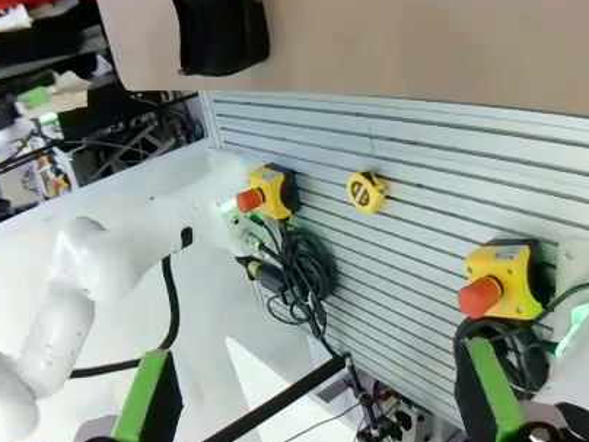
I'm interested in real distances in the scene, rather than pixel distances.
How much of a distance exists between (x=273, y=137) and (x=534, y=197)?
0.519m

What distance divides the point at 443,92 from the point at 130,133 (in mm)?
3518

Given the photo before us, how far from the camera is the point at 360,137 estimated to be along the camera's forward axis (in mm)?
750

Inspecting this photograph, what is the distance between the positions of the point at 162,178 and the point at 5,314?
0.812m

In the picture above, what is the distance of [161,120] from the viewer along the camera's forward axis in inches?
144.68

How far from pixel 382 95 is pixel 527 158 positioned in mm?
183

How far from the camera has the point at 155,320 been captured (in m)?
1.627

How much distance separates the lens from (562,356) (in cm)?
44.7

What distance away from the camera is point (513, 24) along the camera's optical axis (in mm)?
336

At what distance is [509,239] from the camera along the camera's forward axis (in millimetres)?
592

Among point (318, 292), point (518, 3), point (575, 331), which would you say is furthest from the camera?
point (318, 292)

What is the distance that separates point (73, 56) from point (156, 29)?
116.7 cm

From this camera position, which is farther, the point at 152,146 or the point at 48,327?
the point at 152,146

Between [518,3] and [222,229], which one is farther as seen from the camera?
[222,229]

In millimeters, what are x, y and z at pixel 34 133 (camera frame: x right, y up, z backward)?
(-1574, 518, -2908)

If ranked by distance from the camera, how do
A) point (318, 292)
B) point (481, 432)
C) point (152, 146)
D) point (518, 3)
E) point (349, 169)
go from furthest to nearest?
point (152, 146) > point (318, 292) > point (349, 169) > point (518, 3) > point (481, 432)

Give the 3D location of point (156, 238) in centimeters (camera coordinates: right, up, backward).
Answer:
(-25.6, -3.3, -96.1)

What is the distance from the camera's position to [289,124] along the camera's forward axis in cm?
88.7

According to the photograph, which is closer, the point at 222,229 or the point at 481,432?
the point at 481,432

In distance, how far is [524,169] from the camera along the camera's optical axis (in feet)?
1.771

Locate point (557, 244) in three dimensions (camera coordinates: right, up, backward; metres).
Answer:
(0.291, -0.027, -0.538)

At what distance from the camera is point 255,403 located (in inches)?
55.67

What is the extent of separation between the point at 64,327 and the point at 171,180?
4.134 ft
